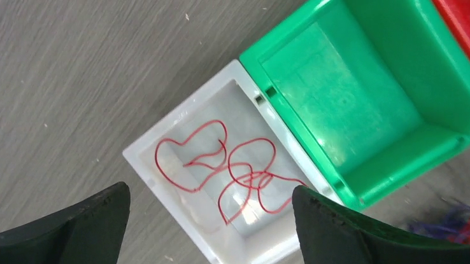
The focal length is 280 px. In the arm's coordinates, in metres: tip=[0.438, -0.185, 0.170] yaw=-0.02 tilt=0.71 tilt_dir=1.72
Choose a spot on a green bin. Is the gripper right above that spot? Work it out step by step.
Green bin: at (362, 70)
Spot straight below the gripper: (231, 147)
Offset right in the image: about 0.123 m
Offset up in the image: about 0.077 m
Image right, in the arm's axes = (cos(yaw), sin(yaw)) = (cos(-0.02), sin(-0.02)) = (1.000, -0.020)
Image up, in the arm's axes = (-sin(yaw), cos(yaw)) = (0.020, 1.000)
Move = offset right * image right + offset up * image up = 0.123 * (1.000, -0.020) + 0.077 * (0.020, 1.000) = (0.125, 0.075) m
New position = tip + move = (0.438, -0.185) + (0.125, 0.075) = (0.563, -0.110) m
Length of the move = sqrt(0.125^2 + 0.075^2) = 0.146 m
Lined up (within 0.02 m)? 0.146 >= 0.02, so no
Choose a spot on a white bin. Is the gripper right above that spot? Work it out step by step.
White bin: at (243, 235)
Spot straight below the gripper: (231, 147)
Offset right in the image: about 0.015 m
Offset up in the image: about -0.102 m
Image right, in the arm's axes = (cos(yaw), sin(yaw)) = (cos(-0.02), sin(-0.02)) = (1.000, -0.020)
Image up, in the arm's axes = (-sin(yaw), cos(yaw)) = (0.020, 1.000)
Move = offset right * image right + offset up * image up = 0.015 * (1.000, -0.020) + (-0.102) * (0.020, 1.000) = (0.013, -0.102) m
New position = tip + move = (0.438, -0.185) + (0.013, -0.102) = (0.451, -0.287) m
Length of the move = sqrt(0.013^2 + (-0.102)^2) = 0.103 m
Lined up (within 0.02 m)? 0.103 >= 0.02, so no
